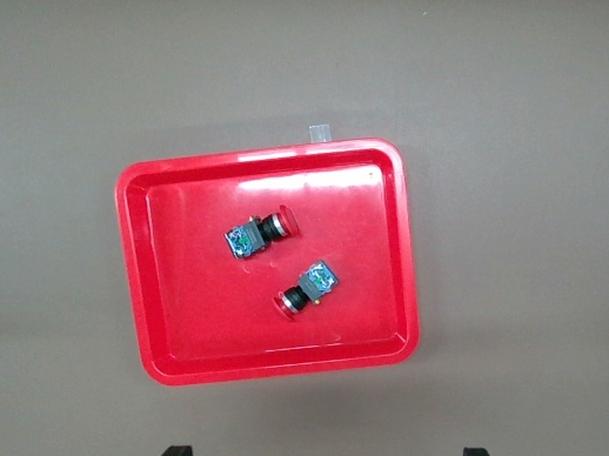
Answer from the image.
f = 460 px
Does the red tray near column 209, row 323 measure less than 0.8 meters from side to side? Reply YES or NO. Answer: YES
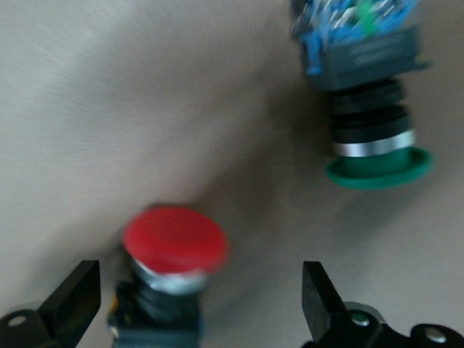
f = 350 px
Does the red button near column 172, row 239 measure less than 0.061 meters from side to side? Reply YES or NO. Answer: YES
